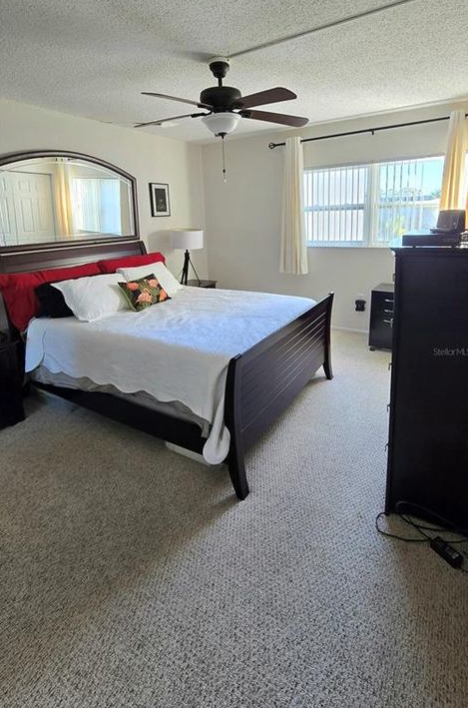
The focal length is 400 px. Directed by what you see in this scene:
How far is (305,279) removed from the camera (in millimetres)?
5147

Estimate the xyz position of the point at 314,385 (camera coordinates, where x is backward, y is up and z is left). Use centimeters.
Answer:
(-357, -28, -72)

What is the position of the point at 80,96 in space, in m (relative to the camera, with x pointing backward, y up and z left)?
(-3.21, 2.05, 1.22)

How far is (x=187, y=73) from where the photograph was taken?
274 centimetres

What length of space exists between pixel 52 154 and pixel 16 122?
0.34m

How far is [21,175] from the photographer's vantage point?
11.1 feet

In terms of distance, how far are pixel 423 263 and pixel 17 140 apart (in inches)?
135

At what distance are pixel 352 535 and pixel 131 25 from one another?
2783 millimetres

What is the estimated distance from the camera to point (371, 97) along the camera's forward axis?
11.4ft

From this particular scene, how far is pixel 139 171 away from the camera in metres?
4.59

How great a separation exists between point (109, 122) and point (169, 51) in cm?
199

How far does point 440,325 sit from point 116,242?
141 inches

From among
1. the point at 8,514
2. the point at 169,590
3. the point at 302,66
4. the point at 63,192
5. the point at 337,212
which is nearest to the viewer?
the point at 169,590

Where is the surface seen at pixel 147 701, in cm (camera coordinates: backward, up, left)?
(-129, -110, 28)

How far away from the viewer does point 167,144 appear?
194 inches

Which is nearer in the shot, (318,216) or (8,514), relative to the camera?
(8,514)

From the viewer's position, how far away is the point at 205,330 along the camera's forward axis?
2681 millimetres

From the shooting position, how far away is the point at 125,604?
1624 mm

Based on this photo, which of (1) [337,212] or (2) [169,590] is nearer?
(2) [169,590]

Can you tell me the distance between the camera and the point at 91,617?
157 cm

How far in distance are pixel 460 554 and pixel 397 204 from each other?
12.1 ft

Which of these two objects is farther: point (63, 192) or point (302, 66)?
point (63, 192)

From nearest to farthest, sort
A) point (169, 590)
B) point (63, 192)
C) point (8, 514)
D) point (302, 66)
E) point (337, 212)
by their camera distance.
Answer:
1. point (169, 590)
2. point (8, 514)
3. point (302, 66)
4. point (63, 192)
5. point (337, 212)
